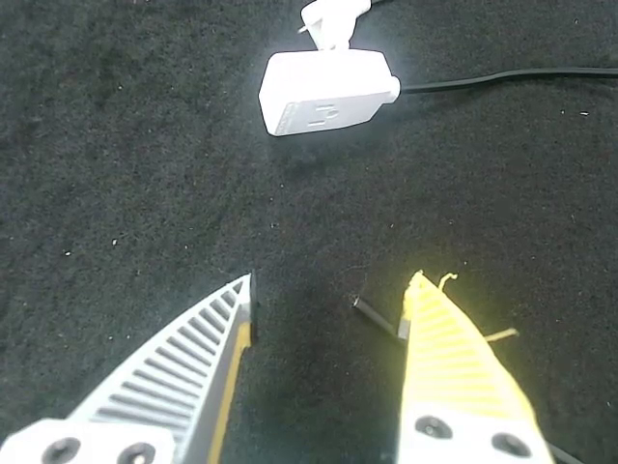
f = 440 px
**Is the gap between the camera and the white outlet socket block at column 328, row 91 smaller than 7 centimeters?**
no

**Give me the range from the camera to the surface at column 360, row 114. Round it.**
19 centimeters

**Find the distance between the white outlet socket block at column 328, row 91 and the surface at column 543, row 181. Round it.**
12 centimeters

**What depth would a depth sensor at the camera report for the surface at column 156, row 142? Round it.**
19 centimeters

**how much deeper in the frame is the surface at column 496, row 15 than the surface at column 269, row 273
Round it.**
7 centimeters

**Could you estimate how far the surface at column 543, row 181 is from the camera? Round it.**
21 centimeters

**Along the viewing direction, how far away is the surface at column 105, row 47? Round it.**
20 centimeters

